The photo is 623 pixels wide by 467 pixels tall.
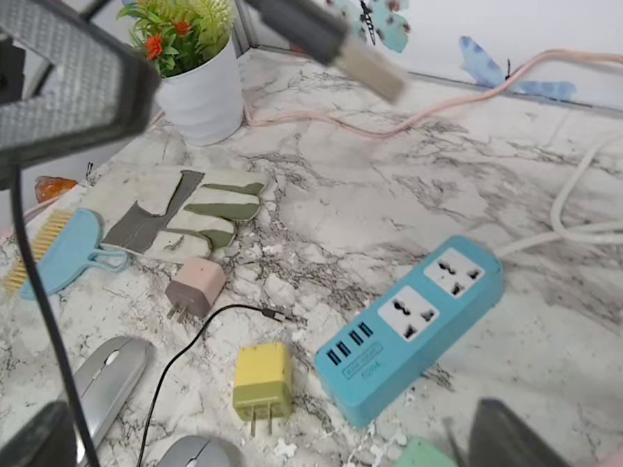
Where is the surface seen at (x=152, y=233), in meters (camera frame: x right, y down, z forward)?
(-0.184, -0.002, 0.529)

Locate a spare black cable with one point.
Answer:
(52, 328)

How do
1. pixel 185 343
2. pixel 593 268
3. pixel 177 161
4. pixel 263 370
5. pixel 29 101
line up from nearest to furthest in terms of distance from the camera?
1. pixel 29 101
2. pixel 263 370
3. pixel 593 268
4. pixel 185 343
5. pixel 177 161

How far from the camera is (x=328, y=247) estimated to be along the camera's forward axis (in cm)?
47.1

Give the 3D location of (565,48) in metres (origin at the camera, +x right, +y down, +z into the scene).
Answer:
(0.269, -0.188, 0.517)

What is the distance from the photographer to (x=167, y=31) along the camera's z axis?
1.700 ft

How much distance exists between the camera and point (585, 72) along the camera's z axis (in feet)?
1.706

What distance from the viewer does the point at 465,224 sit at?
45.3cm

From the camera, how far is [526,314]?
38.7cm

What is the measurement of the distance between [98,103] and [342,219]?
0.414 meters

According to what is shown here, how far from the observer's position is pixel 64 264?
1.714 ft

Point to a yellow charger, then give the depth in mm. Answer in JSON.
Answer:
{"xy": [261, 377], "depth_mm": 368}

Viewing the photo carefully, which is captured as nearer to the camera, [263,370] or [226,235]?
[263,370]

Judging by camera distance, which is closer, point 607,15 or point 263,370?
point 263,370

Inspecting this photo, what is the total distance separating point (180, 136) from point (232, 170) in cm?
13.2

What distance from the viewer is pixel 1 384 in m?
0.447

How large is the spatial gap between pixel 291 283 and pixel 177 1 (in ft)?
1.115

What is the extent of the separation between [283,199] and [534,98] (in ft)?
1.017

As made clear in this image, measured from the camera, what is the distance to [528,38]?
53.2 cm
